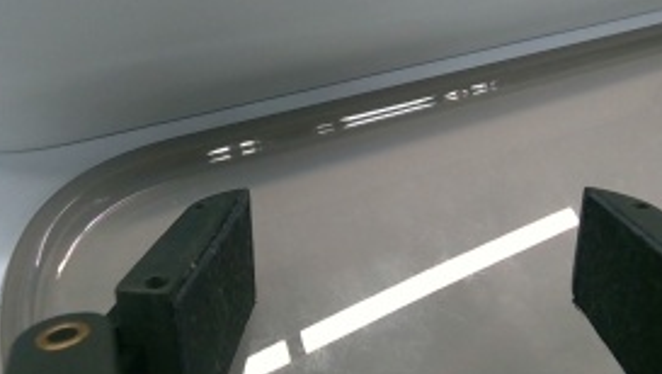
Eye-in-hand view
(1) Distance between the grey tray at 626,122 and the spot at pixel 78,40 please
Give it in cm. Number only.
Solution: 14.8
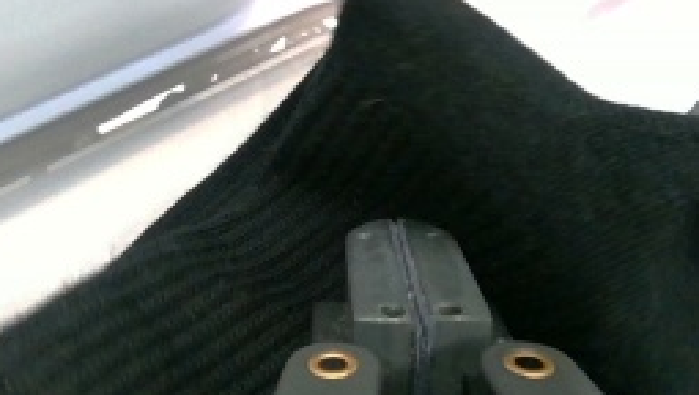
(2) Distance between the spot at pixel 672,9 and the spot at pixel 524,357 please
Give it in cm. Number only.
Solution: 18.8
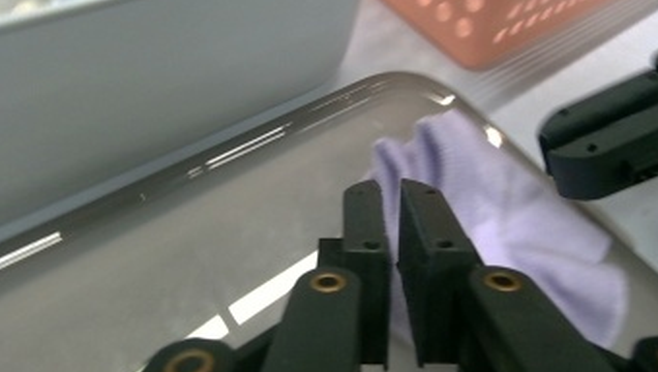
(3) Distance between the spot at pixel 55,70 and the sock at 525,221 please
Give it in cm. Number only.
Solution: 16.9
